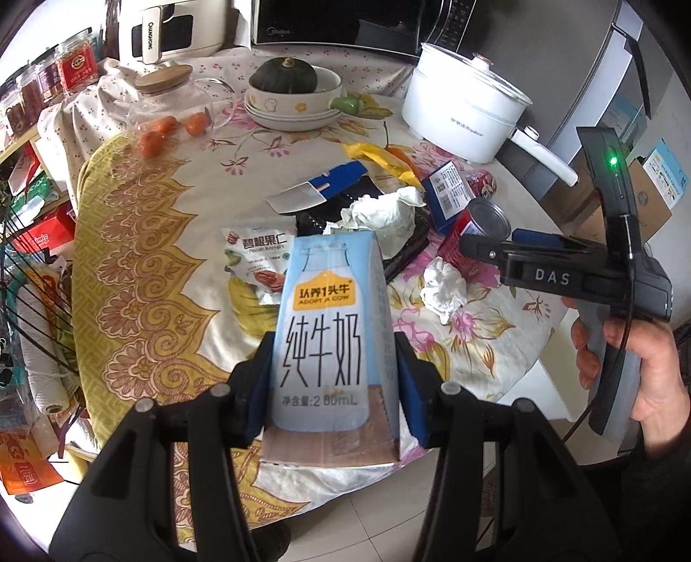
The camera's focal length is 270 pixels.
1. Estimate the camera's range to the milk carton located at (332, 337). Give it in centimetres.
9.7
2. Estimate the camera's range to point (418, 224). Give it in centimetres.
26.5
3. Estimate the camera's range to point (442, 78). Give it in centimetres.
31.9
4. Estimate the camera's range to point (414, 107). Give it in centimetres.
40.1
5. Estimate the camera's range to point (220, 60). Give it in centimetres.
33.6
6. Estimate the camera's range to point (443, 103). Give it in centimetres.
34.8
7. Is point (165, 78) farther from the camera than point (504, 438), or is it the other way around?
point (165, 78)
